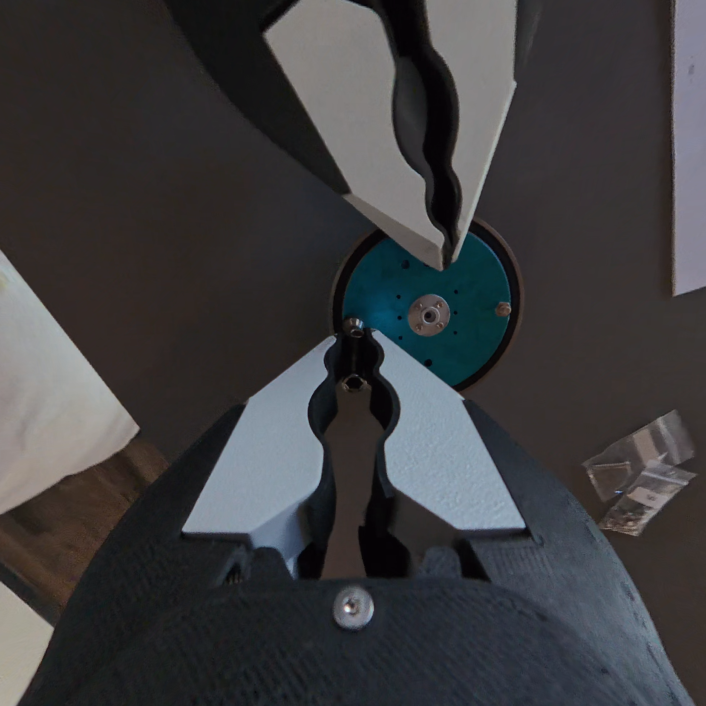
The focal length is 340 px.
Estimate the camera's range to the spot at (x=198, y=682). Measure in m.
Answer: 0.042
Who's closer to the camera, the spot at (x=51, y=62) or the spot at (x=623, y=309)?
Answer: spot at (x=51, y=62)
Camera-to-spot at (x=85, y=428) range? Measure in m.
Answer: 0.351
what depth is the spot at (x=422, y=111) at
Measure in m.
Answer: 0.139
At what distance from the camera does the spot at (x=109, y=427) appear? Measure in m.
Answer: 0.380
Tell me the distance between the spot at (x=85, y=428) and the spot at (x=51, y=62). Measure in m.
Answer: 0.316
